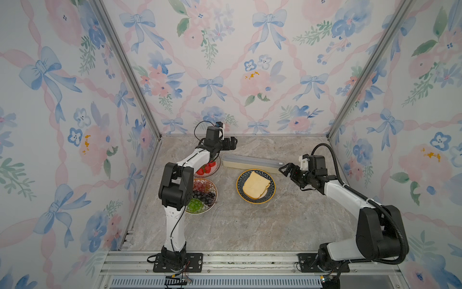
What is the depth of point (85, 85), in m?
0.642
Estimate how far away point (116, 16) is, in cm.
74.8
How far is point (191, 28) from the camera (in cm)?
78.8
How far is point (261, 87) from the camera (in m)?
1.008
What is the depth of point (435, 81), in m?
0.611
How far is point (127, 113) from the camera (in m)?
0.920
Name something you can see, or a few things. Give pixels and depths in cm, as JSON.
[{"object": "plate of grapes", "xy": [206, 193], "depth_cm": 92.9}]
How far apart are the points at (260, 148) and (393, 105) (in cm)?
67.2
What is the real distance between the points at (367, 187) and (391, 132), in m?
0.304
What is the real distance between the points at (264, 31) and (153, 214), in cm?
100.4
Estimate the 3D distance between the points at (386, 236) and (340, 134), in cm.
84.6
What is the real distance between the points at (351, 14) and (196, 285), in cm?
127.4
